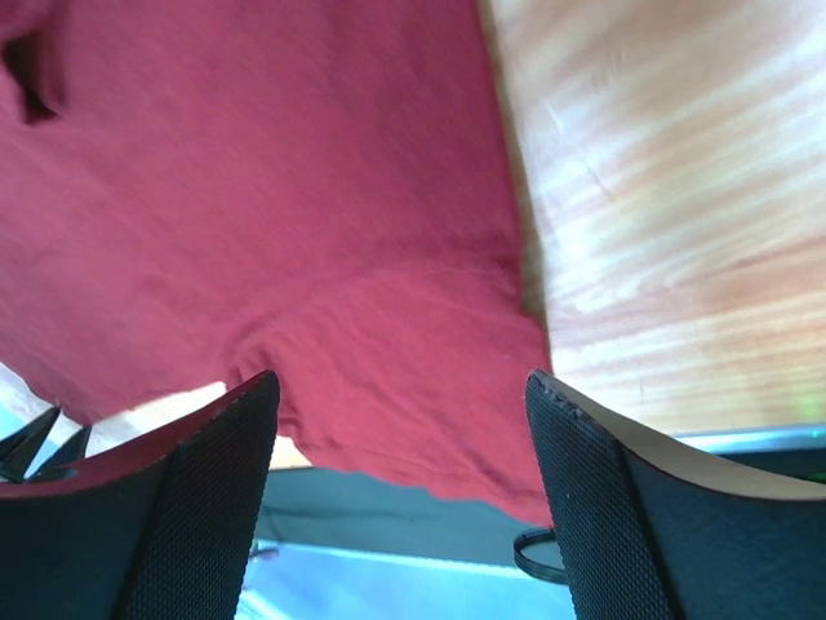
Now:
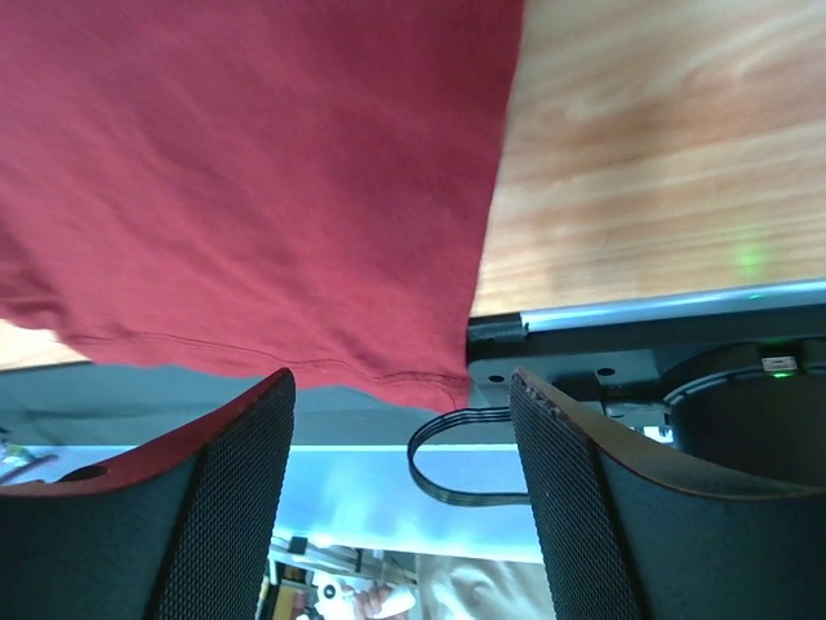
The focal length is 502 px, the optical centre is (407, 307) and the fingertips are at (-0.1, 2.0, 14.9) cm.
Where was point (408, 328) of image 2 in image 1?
[518, 452]
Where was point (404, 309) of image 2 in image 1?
[511, 435]
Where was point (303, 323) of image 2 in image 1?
[446, 443]
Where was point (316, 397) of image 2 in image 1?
[463, 511]
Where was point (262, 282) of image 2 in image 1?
[417, 410]
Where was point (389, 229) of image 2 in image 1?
[489, 376]
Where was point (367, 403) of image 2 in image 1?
[502, 520]
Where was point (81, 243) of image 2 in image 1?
[316, 382]
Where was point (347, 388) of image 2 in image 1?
[483, 502]
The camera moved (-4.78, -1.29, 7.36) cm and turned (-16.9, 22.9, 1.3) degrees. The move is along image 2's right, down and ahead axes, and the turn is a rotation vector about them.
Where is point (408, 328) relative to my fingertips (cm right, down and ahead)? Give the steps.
Same point in image 1: (518, 452)
Lens distortion: small
With the camera's turn undone = (518, 452) rotated by (16.9, -22.9, -1.3) degrees = (314, 298)
Parallax in x = 314 - 408 = -94 px
Pixels from centre = 314 - 407 = -93 px
Depth = (focal length · move right - pixels from centre · move ahead) / parallax = (502 · (-4.78) - (-93) · 7.36) / (-94) = (-2399.56 - (-684.48)) / (-94) = -1715.08 / (-94) = 18.2 cm
Right of the camera = (x - centre x) · depth / focal length = (408 - 407) · 18.2 / 502 = 0.0 cm
Down from the camera = (y - centre y) · depth / focal length = (328 - 307) · 18.2 / 502 = 0.8 cm
From the fingertips = (right, down, depth) - fingertips = (0.0, 0.8, 18.2) - (-0.1, 2.0, 14.9) = (0.1, -1.2, 3.3) cm
Would the fingertips close on that exact spot? no
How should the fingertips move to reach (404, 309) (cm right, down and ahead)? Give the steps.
Same point in image 1: (511, 435)
Lens distortion: small
With the camera's turn undone = (511, 435) rotated by (16.9, -22.9, -1.3) degrees = (307, 282)
Parallax in x = 307 - 404 = -97 px
Pixels from centre = 307 - 407 = -100 px
Depth = (focal length · move right - pixels from centre · move ahead) / parallax = (502 · (-4.78) - (-100) · 7.36) / (-97) = (-2399.56 - (-736)) / (-97) = -1663.56 / (-97) = 17.2 cm
Right of the camera = (x - centre x) · depth / focal length = (404 - 407) · 17.2 / 502 = -0.1 cm
Down from the camera = (y - centre y) · depth / focal length = (309 - 307) · 17.2 / 502 = 0.1 cm
From the fingertips = (right, down, depth) - fingertips = (-0.1, 0.1, 17.2) - (-0.1, 2.0, 14.9) = (0.0, -1.9, 2.3) cm
Would the fingertips close on that exact spot? no
